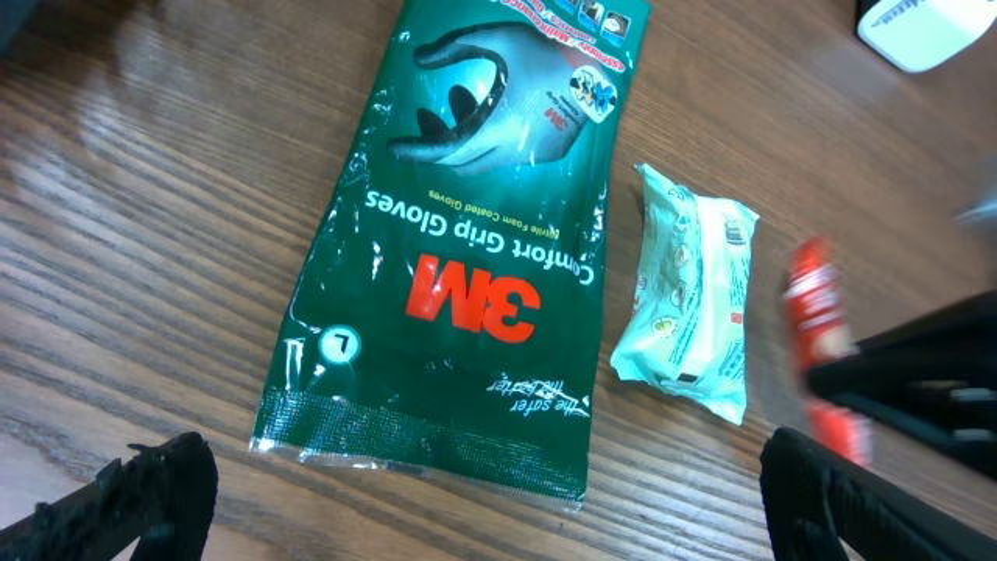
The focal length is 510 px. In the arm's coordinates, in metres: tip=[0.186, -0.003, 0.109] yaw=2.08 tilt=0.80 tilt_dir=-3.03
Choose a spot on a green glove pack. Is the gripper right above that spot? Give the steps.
Green glove pack: pixel (430, 382)
Where the gripper would land: (386, 437)
Gap right in the picture ≈ 0.016 m
Gap up in the picture ≈ 0.022 m
Picture right, in the arm's axes = (cos(yaw), sin(yaw)) = (cos(2.08), sin(2.08)) = (-0.487, 0.873)
Picture up, in the arm's axes = (-sin(yaw), cos(yaw)) = (-0.873, -0.487)
Move = gap right × picture right + gap up × picture up = 0.016 × (-0.487, 0.873) + 0.022 × (-0.873, -0.487) = (-0.027, 0.003) m
Goal = tip + move = (0.186, -0.003) + (-0.027, 0.003) = (0.159, 0.000) m
Length of the move = √((-0.027)² + 0.003²) = 0.027 m
Lined up (within 0.02 m)? 0.027 ≥ 0.02, so no
